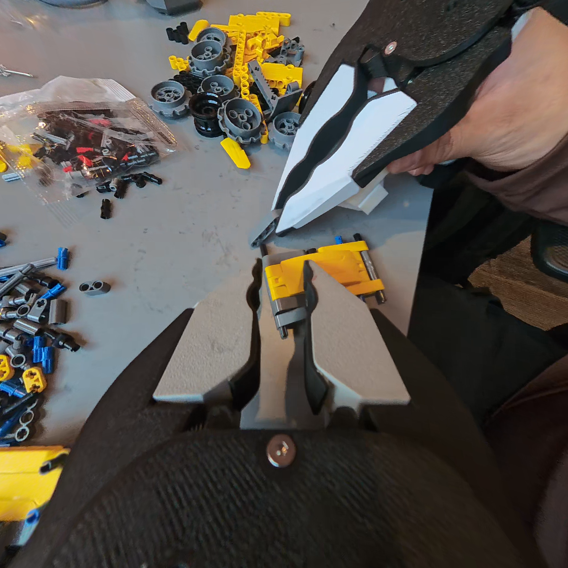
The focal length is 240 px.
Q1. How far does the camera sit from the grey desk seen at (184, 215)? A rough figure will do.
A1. 190 mm.

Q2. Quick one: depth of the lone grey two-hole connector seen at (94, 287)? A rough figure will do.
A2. 160 mm.

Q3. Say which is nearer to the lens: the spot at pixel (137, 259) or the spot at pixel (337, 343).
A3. The spot at pixel (337, 343).

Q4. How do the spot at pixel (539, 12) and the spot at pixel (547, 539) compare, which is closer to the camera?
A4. The spot at pixel (539, 12).

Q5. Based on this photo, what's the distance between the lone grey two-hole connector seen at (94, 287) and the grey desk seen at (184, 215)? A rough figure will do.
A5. 80 mm.

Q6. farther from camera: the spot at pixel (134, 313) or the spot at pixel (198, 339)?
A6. The spot at pixel (134, 313).

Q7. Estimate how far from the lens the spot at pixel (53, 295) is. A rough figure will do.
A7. 160 mm.

